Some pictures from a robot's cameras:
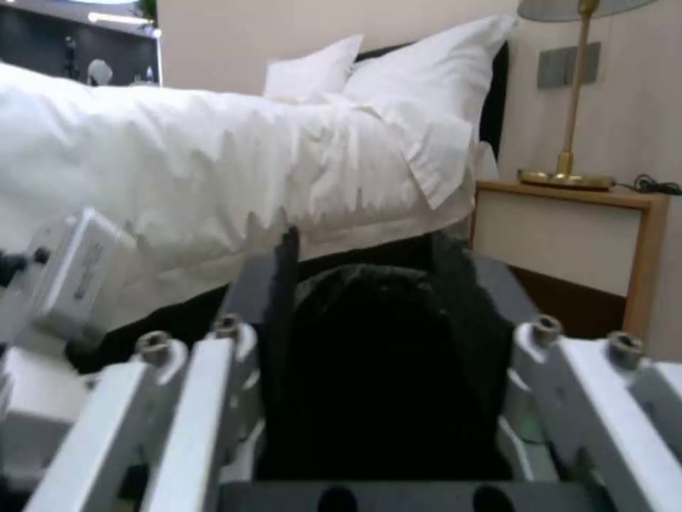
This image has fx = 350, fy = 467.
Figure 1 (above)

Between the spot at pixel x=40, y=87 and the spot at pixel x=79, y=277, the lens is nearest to the spot at pixel x=79, y=277.
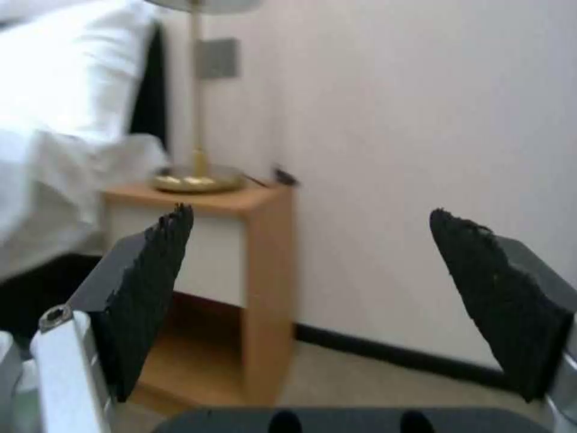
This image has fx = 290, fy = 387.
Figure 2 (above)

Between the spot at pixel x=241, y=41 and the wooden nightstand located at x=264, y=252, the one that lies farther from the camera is the spot at pixel x=241, y=41.
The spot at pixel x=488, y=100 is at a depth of 76 cm.
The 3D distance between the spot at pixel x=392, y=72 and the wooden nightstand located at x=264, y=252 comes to 53 cm.
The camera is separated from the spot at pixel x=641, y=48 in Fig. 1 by 100 cm.
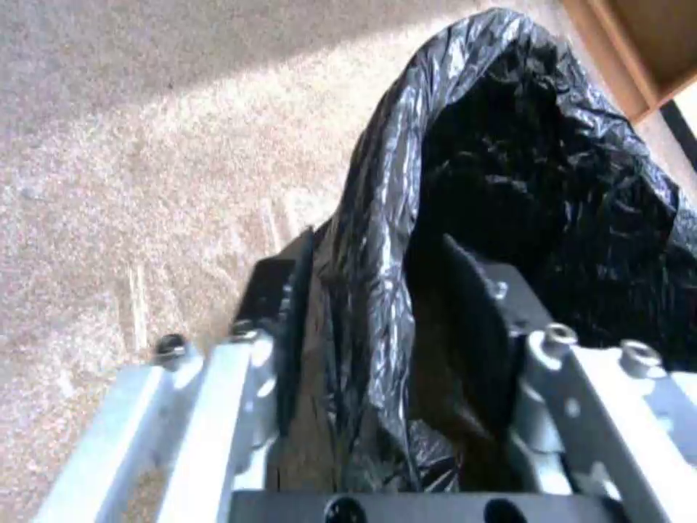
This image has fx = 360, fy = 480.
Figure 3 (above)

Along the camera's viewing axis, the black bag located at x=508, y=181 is 20 cm out.
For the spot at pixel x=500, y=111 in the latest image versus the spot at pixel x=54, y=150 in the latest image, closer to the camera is the spot at pixel x=500, y=111 in the latest image.
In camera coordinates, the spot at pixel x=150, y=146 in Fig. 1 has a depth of 46 cm.
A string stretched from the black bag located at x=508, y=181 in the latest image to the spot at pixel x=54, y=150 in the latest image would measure 37 cm.
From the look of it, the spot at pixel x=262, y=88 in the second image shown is 95 cm from the camera.
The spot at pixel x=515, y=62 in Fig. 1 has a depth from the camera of 124 cm.
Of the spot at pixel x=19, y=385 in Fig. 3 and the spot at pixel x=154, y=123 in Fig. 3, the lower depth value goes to the spot at pixel x=19, y=385 in Fig. 3.
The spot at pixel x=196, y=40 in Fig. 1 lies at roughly 311 cm from the camera.
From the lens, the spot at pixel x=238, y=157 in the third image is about 40 cm away.
